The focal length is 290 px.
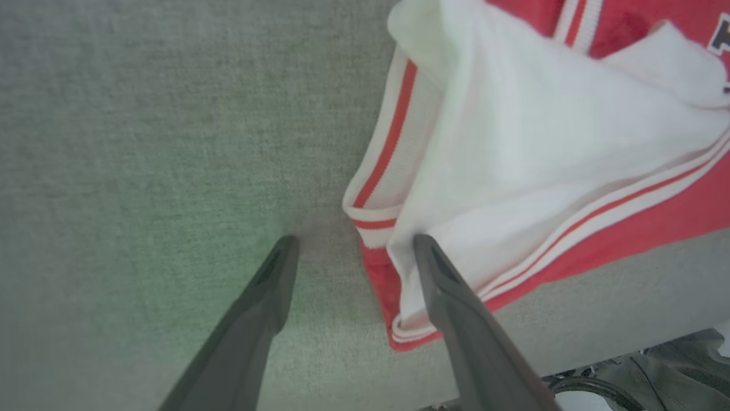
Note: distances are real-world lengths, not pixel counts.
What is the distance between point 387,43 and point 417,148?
31 mm

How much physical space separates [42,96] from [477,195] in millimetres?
126

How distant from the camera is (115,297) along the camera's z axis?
0.310 ft

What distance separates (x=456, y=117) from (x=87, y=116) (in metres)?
0.100

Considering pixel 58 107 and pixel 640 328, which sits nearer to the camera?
pixel 58 107

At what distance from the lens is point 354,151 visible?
91mm

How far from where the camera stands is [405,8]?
75 mm

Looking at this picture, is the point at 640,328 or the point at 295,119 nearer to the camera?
the point at 295,119

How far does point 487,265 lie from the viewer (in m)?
0.110

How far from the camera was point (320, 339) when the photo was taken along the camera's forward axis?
0.399 ft

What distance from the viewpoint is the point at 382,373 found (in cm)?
13.9

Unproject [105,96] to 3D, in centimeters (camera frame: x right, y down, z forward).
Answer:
(-6.9, -2.9, 7.3)

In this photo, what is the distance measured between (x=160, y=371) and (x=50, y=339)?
39 millimetres

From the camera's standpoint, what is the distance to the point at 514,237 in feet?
0.349

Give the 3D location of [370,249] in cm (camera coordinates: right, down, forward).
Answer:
(0.2, 1.5, 10.0)

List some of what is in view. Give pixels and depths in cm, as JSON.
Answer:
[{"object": "sleeve", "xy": [386, 151], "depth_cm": 9.1}]

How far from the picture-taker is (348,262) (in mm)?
108
